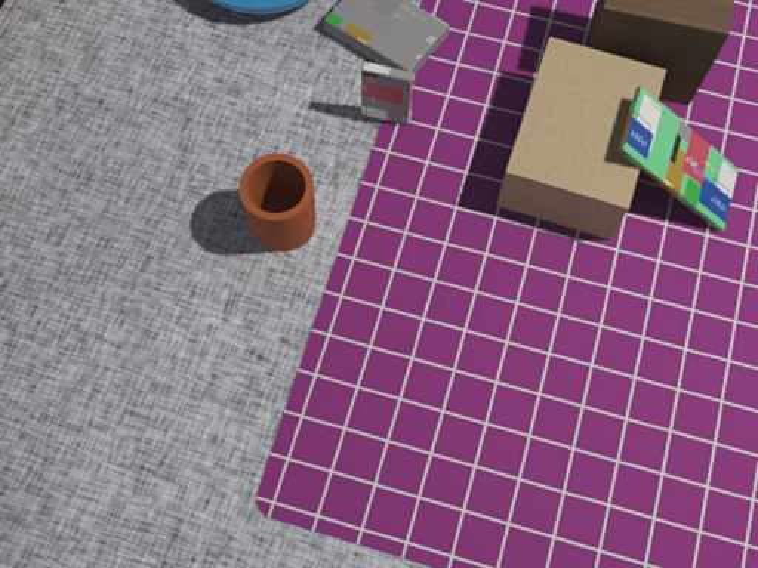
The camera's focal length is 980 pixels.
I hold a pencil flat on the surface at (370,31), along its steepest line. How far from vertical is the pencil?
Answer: 90°
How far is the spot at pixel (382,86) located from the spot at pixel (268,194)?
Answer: 94 millimetres
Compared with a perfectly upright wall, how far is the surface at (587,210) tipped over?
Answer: 0°
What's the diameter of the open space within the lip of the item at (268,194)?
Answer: 33 millimetres
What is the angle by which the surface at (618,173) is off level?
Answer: 0°
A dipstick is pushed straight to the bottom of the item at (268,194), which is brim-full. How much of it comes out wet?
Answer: 46 millimetres
